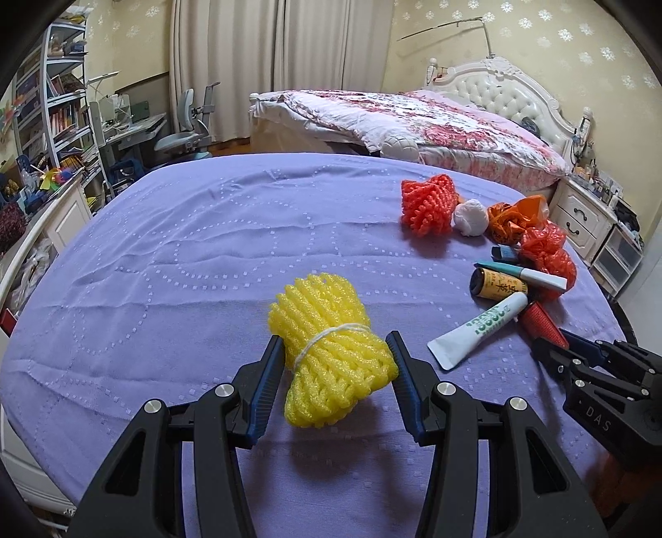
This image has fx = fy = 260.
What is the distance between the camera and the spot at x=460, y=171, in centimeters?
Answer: ~69.3 cm
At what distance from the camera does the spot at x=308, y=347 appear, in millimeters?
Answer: ~102 mm
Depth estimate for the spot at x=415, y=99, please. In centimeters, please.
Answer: ~178.6 cm
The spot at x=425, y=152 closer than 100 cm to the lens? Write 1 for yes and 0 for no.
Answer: 1
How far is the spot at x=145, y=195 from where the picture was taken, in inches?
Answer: ~11.5 in
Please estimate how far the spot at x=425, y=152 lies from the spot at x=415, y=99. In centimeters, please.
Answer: ~181.2 cm
